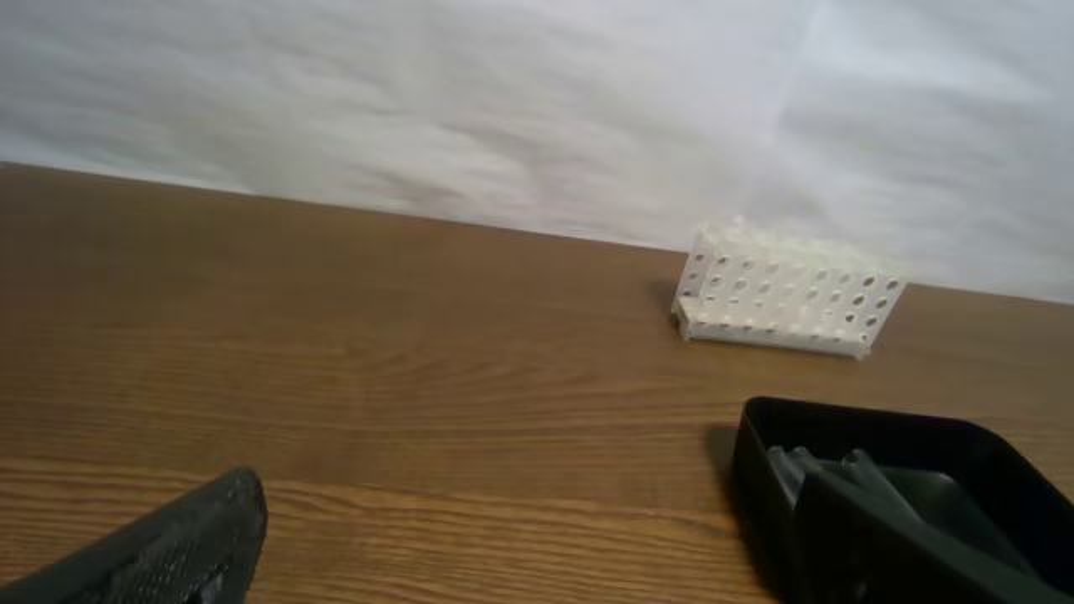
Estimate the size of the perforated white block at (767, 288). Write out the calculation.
True size ≈ 18.9 cm
Edges: (680, 278), (893, 303)
Size in pixels = √((893 − 680)² + (303 − 278)²) = 214 px
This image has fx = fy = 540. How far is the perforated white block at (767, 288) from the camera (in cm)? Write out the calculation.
Distance from the camera = focal length × true size ÷ size in pixels = 540 × 18.9 ÷ 214 = 47.7 cm
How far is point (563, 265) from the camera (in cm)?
57.0
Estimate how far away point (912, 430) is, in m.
0.362
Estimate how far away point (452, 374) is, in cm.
39.2
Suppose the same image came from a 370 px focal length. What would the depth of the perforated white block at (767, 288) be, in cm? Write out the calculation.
Distance from the camera = focal length × true size ÷ size in pixels = 370 × 18.9 ÷ 214 = 32.7 cm
